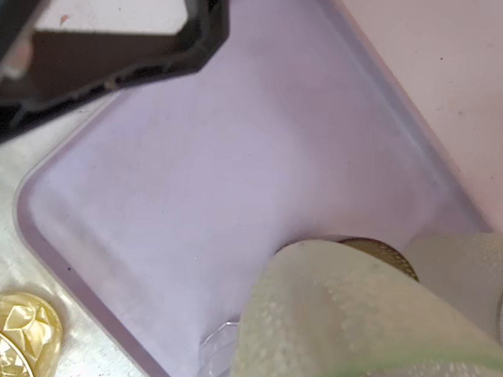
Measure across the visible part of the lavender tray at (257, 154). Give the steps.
Actual size ≈ 27.8 cm
Edge pixels: (84, 305), (392, 82)
Size in the image = √((392 − 84)² + (305 − 82)²) = 380 px
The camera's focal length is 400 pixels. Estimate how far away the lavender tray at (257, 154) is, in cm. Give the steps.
Distance = focal length × actual size ÷ size in the image = 400 × 27.8 ÷ 380 = 29.3 cm
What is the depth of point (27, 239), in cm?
27.5
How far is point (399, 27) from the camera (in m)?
0.308
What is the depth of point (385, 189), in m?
0.315
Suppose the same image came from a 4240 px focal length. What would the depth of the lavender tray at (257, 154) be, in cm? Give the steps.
Distance = focal length × actual size ÷ size in the image = 4240 × 27.8 ÷ 380 = 310.2 cm
